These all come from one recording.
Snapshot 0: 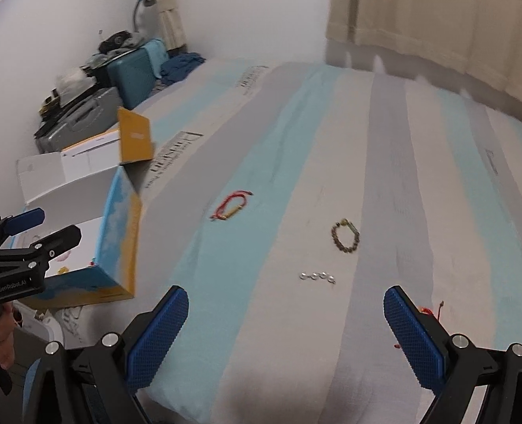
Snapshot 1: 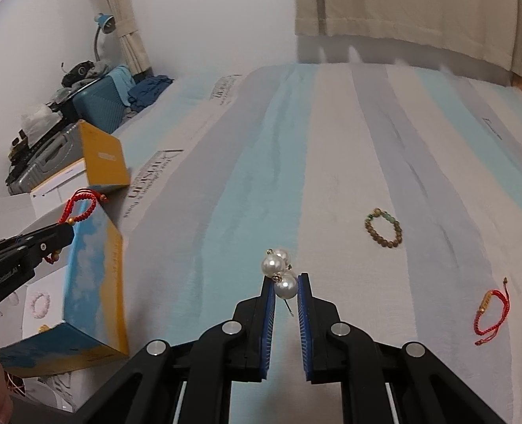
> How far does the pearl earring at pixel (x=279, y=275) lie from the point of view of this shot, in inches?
4.4 inches
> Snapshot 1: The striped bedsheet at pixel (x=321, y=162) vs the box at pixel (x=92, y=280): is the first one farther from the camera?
yes
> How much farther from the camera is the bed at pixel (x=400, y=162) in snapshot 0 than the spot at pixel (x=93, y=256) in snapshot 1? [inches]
10.7 inches
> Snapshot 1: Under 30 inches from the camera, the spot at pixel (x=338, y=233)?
yes
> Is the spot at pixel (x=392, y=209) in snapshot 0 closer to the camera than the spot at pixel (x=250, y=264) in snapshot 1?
no
